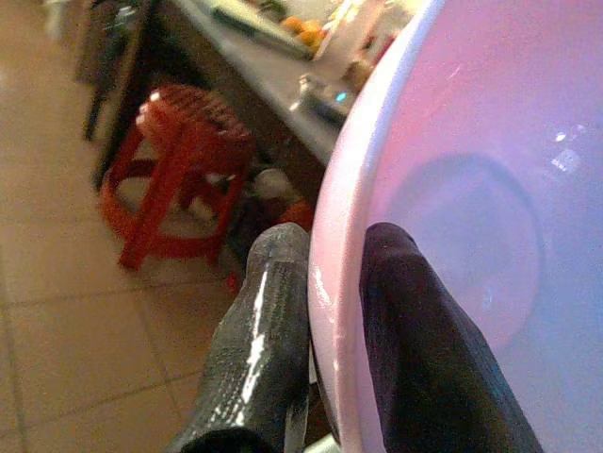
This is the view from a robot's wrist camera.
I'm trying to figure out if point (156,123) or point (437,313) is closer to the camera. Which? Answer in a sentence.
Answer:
Point (437,313) is the nearer one.
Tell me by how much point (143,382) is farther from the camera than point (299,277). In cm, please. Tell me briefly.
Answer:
75.8 cm.
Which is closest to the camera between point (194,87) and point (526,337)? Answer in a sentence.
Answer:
That's point (526,337).
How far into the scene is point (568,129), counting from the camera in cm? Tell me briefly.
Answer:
Approximately 13.2 cm.
